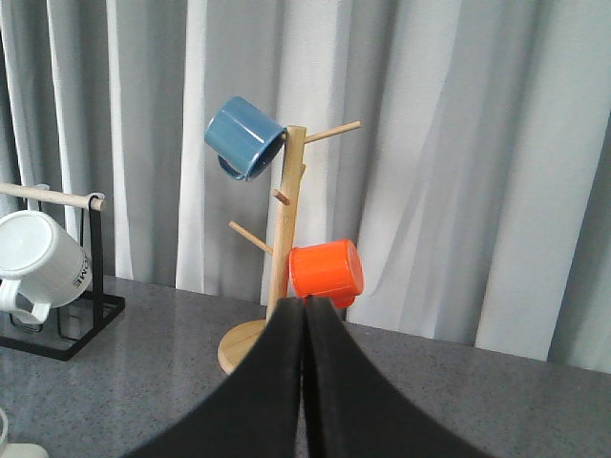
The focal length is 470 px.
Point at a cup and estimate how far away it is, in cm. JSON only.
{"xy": [45, 267], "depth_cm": 49.0}
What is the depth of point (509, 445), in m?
0.499
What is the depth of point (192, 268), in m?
0.726
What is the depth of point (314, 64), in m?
0.596
